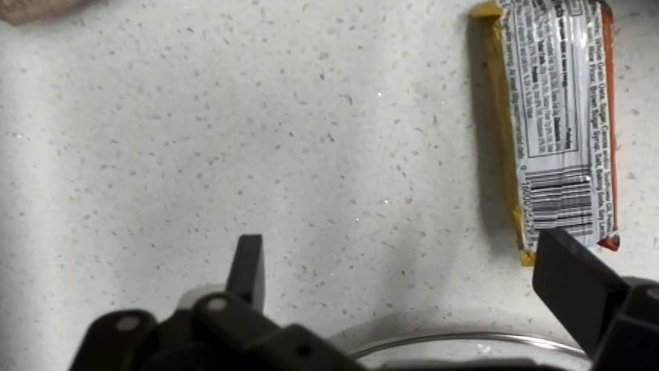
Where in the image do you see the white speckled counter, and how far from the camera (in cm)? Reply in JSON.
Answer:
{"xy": [204, 145], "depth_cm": 25.3}

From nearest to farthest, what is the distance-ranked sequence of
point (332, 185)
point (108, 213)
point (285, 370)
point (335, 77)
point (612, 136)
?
point (285, 370) < point (612, 136) < point (335, 77) < point (332, 185) < point (108, 213)

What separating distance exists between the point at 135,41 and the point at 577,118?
0.195 m

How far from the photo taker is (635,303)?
0.361ft

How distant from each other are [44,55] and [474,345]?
0.879ft

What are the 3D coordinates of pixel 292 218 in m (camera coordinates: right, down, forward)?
(-0.019, 0.017, 0.261)

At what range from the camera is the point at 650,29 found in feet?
0.679

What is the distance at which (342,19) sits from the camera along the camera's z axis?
221 mm

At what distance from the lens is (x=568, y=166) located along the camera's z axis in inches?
8.06

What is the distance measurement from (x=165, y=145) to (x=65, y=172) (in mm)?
64

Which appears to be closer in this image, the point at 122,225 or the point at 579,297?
the point at 579,297

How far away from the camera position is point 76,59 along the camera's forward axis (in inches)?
9.66

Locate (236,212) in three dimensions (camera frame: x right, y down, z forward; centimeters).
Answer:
(-5.0, 1.4, 26.5)

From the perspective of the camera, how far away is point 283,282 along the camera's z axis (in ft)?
0.909

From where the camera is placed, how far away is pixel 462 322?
27.0 cm

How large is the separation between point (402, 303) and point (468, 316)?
0.035 meters

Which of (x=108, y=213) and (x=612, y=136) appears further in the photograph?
(x=108, y=213)

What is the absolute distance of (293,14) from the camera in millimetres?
224
